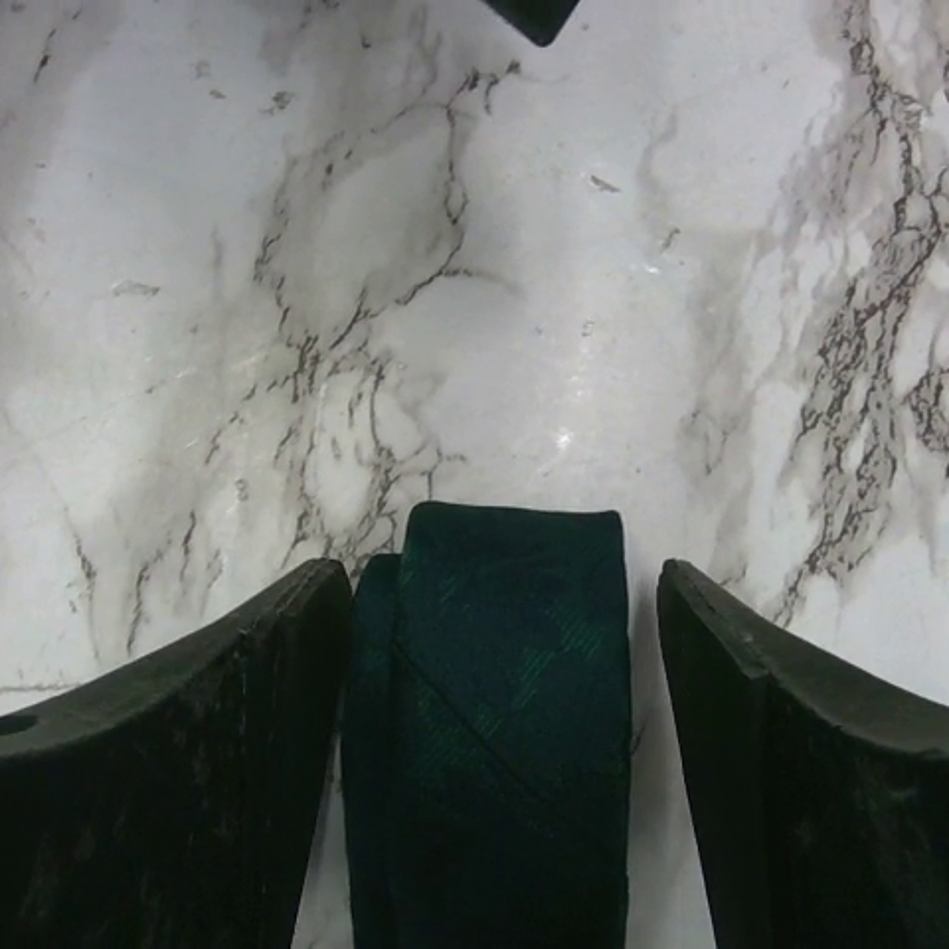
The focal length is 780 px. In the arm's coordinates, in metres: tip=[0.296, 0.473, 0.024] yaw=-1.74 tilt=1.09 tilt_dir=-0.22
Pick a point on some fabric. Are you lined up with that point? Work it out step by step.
Fabric: at (487, 700)
Going straight down, the gripper lands at: (499, 581)
Offset right in the picture ≈ -0.004 m
Offset up in the picture ≈ -0.021 m
Picture right, in the arm's axes = (cos(yaw), sin(yaw)) = (cos(-1.74), sin(-1.74)) = (-0.168, -0.986)
Picture up, in the arm's axes = (-sin(yaw), cos(yaw)) = (0.986, -0.168)
Move = offset right × picture right + offset up × picture up = -0.004 × (-0.168, -0.986) + (-0.021) × (0.986, -0.168) = (-0.020, 0.007) m
Goal = tip + move = (0.296, 0.473) + (-0.020, 0.007) = (0.276, 0.480) m
Distance to move = √((-0.020)² + 0.007²) = 0.021 m
Lined up (within 0.02 m)? 0.021 ≥ 0.02, so no
